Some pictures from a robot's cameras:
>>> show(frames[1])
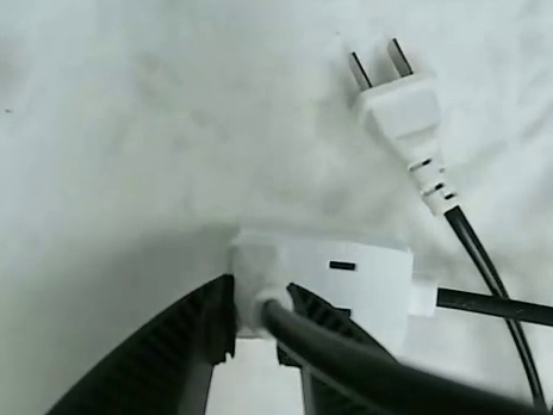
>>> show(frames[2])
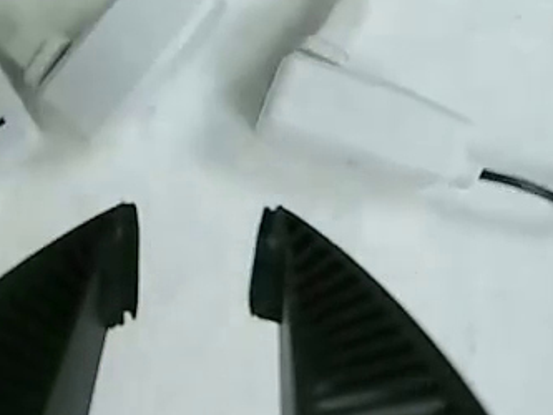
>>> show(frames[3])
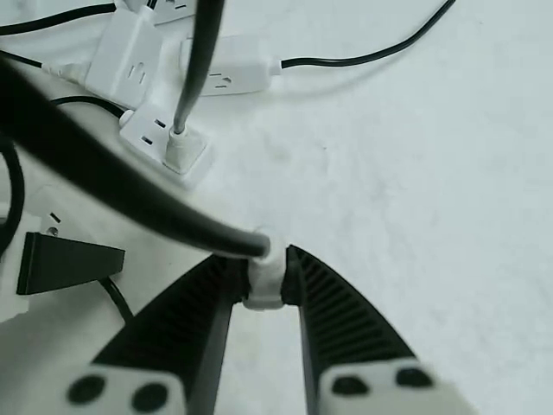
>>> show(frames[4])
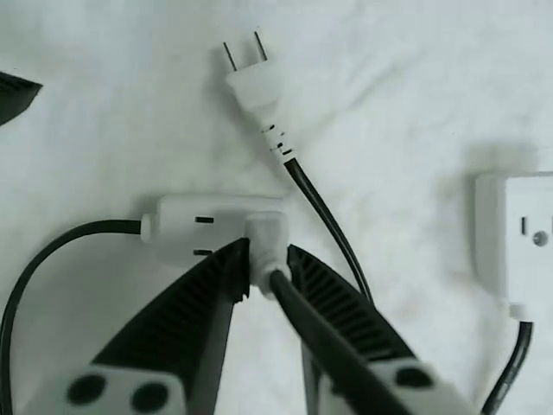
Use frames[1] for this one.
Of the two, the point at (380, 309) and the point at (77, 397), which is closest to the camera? the point at (77, 397)
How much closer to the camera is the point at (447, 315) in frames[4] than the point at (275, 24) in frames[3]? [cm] 8.8 centimeters
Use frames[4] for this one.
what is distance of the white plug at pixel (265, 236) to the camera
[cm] 13.0 centimeters
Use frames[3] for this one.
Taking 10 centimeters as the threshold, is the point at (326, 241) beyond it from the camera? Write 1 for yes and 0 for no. 1
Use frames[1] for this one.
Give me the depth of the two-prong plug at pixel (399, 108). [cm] 15.2 centimeters
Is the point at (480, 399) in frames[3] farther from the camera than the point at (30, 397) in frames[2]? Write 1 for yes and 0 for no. 1
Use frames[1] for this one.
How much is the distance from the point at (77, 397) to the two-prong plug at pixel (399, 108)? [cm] 11.0 centimeters
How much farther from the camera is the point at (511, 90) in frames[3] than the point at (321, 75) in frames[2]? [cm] 5.3 centimeters
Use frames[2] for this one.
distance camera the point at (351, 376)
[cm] 9.6 centimeters
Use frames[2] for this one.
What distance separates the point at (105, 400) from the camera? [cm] 21.0 centimeters
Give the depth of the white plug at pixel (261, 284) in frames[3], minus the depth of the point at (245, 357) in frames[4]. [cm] -4.0 centimeters
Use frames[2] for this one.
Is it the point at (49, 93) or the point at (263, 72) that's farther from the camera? the point at (263, 72)
